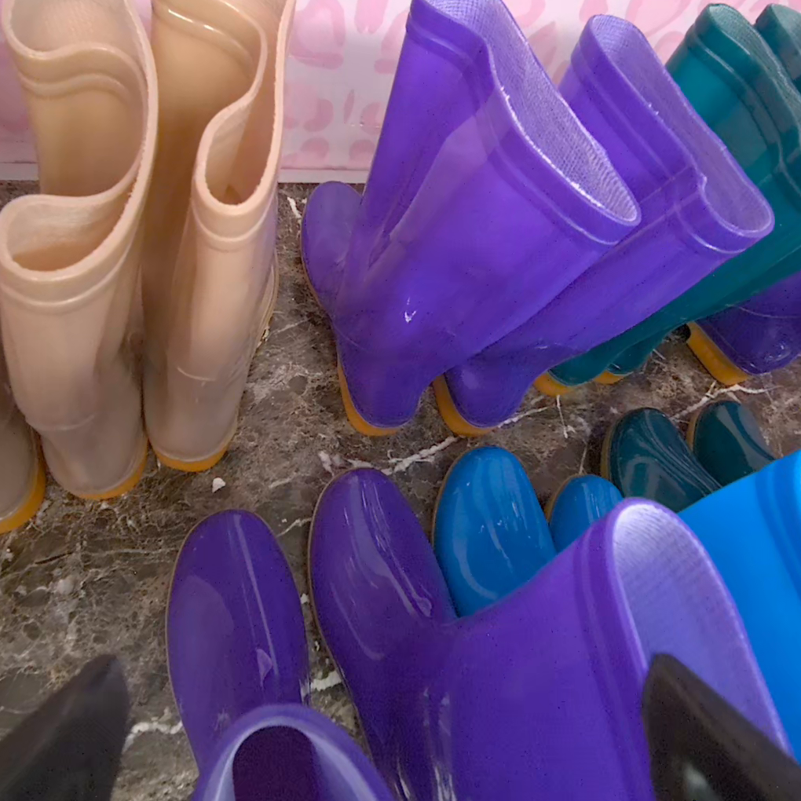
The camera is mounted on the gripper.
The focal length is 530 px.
Camera view: the purple rain boot @ 495,205 left or right of the gripper? Should be right.
For the hand to aim right at the purple rain boot @ 495,205, up or down according to its camera? Shift up.
How far past the fingertips, in the pointing direction, is the purple rain boot @ 495,205, in centimetres? Roughly is fine. Close to 19cm.
